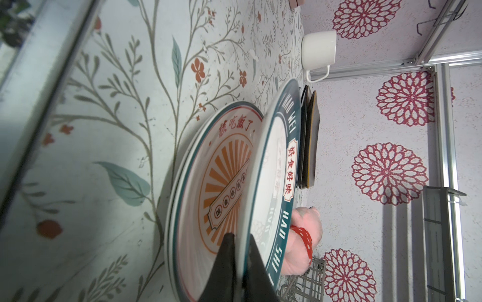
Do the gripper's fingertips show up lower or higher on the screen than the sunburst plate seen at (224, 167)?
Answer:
lower
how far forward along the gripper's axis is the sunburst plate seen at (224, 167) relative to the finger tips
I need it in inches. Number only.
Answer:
2.8
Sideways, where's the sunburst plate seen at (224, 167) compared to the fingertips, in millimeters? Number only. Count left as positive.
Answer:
+12
